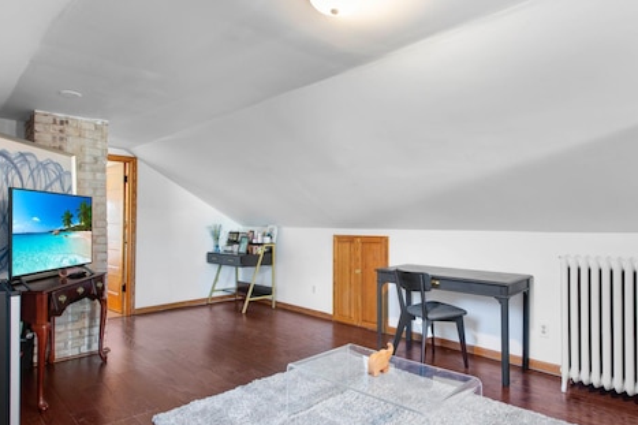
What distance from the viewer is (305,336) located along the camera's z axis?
4310mm

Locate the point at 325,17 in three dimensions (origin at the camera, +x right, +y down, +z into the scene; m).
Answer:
(0.04, -0.92, 2.03)

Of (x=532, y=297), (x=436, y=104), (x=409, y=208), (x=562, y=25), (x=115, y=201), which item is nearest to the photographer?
(x=562, y=25)

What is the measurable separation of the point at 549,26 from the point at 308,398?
2.52m

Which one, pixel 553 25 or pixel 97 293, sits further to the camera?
pixel 97 293

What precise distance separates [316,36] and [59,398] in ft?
9.35

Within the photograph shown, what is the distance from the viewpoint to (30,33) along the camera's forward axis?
2239mm

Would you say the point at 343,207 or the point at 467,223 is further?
the point at 343,207

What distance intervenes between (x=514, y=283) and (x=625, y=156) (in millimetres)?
1153

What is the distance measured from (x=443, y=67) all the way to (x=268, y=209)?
3.46m

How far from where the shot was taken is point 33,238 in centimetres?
300

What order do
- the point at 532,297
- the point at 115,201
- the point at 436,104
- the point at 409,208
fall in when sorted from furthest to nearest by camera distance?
the point at 115,201, the point at 409,208, the point at 532,297, the point at 436,104

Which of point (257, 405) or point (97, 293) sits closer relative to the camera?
point (257, 405)

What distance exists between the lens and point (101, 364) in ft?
11.7

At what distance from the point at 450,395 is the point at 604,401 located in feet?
4.60

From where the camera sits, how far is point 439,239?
406 centimetres

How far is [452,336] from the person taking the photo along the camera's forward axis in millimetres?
3889

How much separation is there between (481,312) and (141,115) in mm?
3515

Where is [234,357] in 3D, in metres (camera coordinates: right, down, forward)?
(-0.73, 1.27, 3.64)

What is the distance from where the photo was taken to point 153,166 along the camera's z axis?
559 cm

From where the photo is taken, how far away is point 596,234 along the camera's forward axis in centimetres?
298

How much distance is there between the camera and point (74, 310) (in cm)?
382

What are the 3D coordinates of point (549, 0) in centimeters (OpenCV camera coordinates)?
(97, -89, 175)
